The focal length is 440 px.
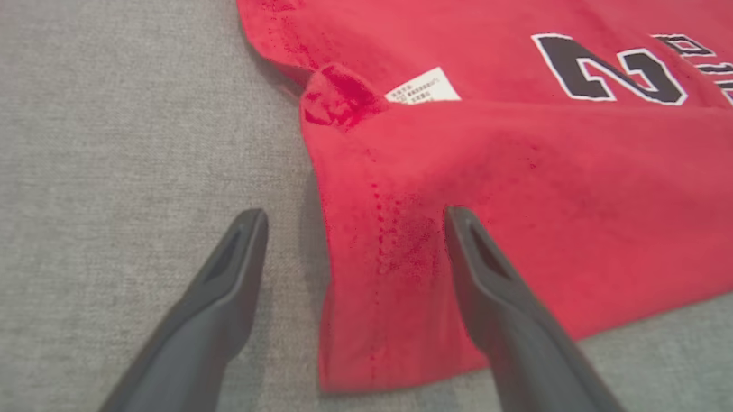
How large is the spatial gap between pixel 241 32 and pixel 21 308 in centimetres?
13.8

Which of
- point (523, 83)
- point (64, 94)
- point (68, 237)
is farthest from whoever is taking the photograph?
point (523, 83)

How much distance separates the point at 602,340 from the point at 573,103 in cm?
10.4

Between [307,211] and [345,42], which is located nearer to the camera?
[307,211]

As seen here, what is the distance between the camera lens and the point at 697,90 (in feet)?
0.73

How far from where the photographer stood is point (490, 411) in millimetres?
122

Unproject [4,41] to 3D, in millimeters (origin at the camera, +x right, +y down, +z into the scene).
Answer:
(-144, -65, 168)

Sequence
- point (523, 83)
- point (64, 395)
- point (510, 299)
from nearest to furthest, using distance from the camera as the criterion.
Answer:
point (510, 299)
point (64, 395)
point (523, 83)

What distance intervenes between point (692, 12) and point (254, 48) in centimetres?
31.0

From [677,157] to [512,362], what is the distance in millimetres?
140

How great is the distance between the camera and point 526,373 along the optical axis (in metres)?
0.07

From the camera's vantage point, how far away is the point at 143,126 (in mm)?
153

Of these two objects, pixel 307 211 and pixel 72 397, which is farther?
pixel 307 211

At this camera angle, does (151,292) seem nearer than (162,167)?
Yes

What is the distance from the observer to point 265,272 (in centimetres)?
13.0

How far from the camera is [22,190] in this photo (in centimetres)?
13.2

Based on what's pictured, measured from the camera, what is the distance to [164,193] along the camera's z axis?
13.9 cm

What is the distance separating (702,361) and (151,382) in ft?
0.53

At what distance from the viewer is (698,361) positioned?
0.14 metres

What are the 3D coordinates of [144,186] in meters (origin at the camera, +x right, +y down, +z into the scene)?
(-0.070, -0.006, 0.140)

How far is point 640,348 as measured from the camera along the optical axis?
141 millimetres

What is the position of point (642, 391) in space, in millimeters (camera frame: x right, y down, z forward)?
(83, 56, 133)

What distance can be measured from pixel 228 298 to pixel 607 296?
0.391ft
